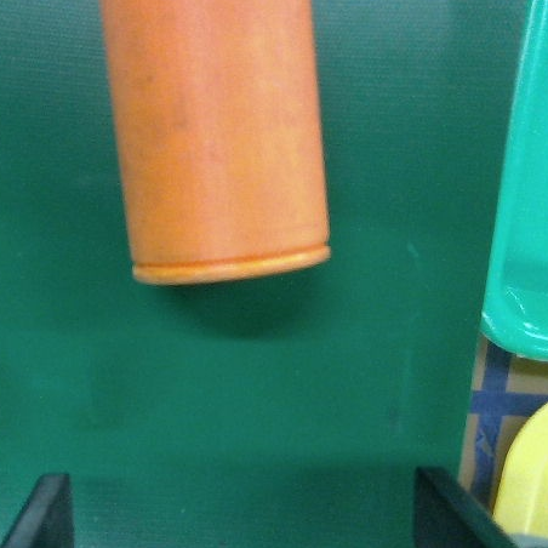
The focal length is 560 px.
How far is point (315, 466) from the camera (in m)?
0.157
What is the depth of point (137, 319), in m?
0.151
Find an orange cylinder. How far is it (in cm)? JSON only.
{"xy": [215, 95], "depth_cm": 11.4}
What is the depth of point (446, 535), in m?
0.126
